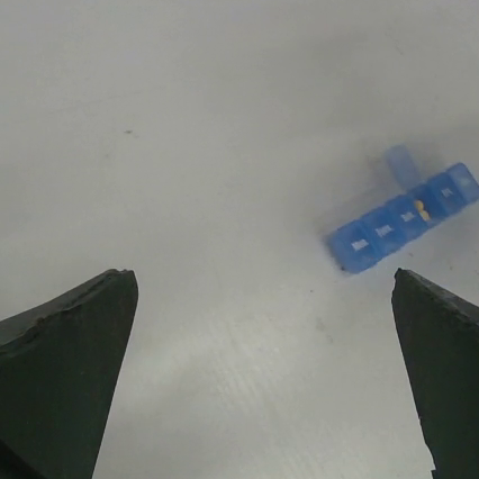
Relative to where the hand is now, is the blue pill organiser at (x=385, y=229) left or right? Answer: right
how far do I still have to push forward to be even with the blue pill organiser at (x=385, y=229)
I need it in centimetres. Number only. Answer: 15.5
